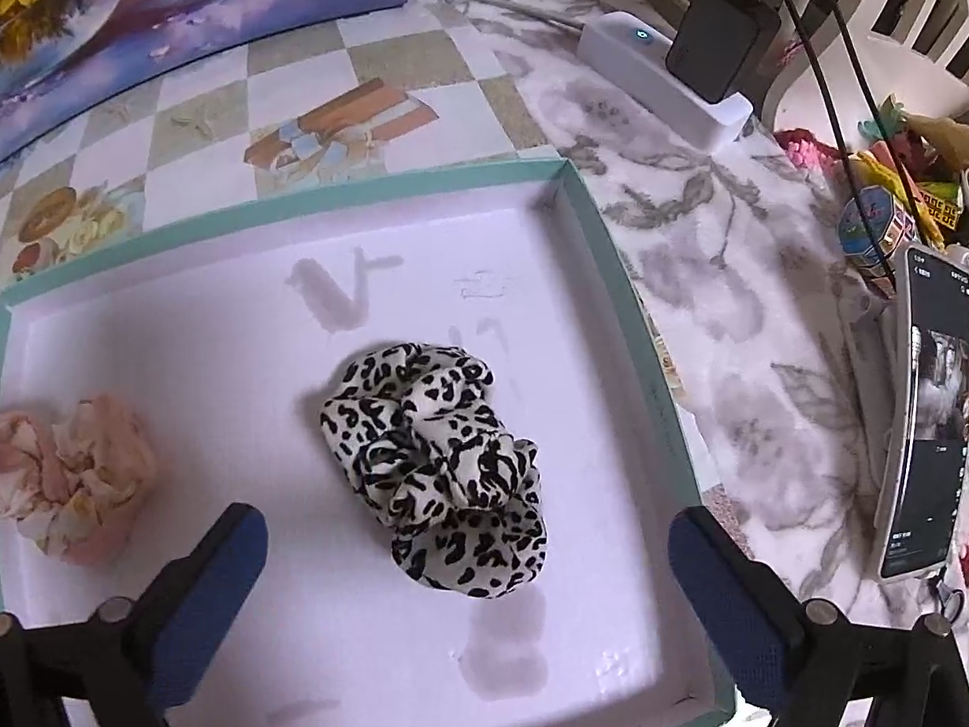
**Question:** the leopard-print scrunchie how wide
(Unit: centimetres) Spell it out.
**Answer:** five centimetres

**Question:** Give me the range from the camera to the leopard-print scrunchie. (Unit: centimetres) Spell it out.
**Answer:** fourteen centimetres

